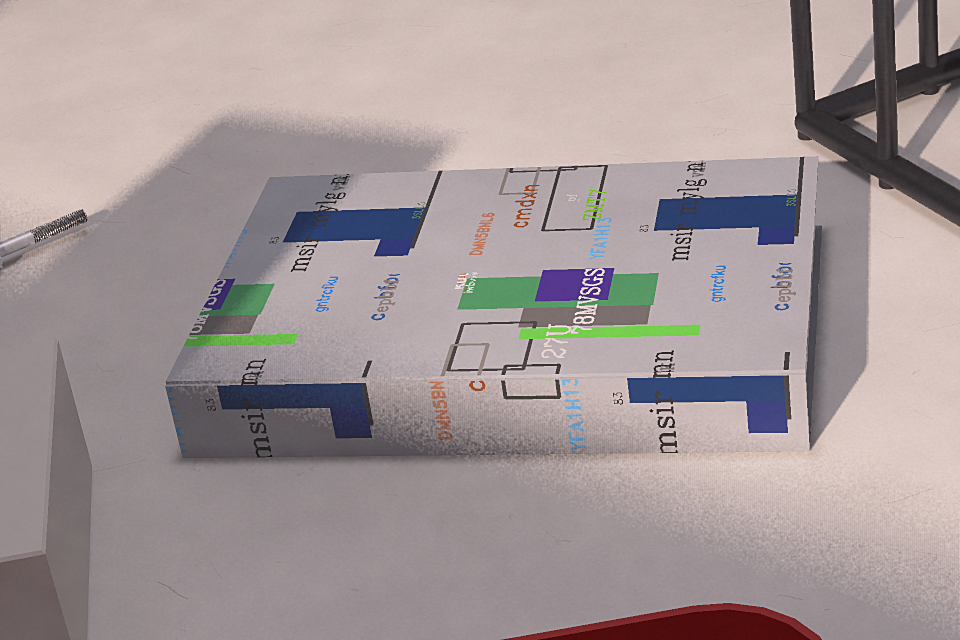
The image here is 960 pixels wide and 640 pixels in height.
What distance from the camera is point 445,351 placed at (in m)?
0.59

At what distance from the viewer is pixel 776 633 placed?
0.48 m

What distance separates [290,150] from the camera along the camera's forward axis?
76.4 cm

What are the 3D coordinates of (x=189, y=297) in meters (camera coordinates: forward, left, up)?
(0.683, 0.092, 0.007)

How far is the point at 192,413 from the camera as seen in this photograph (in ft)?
1.95

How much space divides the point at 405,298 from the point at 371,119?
17.7 centimetres

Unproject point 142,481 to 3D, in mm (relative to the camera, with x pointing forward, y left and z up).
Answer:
(597, 94, -45)

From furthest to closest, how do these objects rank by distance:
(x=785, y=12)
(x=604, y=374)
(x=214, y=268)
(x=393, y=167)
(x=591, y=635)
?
(x=785, y=12) → (x=393, y=167) → (x=214, y=268) → (x=604, y=374) → (x=591, y=635)

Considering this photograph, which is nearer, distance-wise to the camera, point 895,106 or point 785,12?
point 895,106

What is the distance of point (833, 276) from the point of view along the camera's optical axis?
0.64 metres

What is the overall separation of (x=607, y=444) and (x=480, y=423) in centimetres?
3.5

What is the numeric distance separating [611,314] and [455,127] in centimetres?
18.9

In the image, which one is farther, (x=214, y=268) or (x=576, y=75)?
(x=576, y=75)

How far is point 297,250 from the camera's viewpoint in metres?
0.65

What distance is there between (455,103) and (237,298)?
18.0 centimetres

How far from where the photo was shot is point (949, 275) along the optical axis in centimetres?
63.6

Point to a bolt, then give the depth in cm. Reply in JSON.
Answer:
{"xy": [41, 233], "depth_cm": 71.9}

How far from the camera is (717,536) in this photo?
54.3cm
